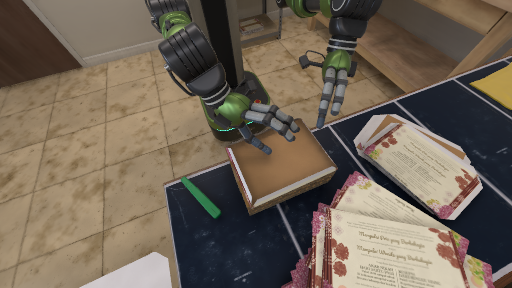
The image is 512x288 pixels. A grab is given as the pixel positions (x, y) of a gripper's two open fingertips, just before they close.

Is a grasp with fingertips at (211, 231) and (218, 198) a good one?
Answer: No

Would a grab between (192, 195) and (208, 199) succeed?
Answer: No

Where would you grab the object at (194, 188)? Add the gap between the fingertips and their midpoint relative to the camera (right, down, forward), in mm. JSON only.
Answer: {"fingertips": [[194, 203], [206, 191]], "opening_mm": 45, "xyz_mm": [-149, 143, 527]}

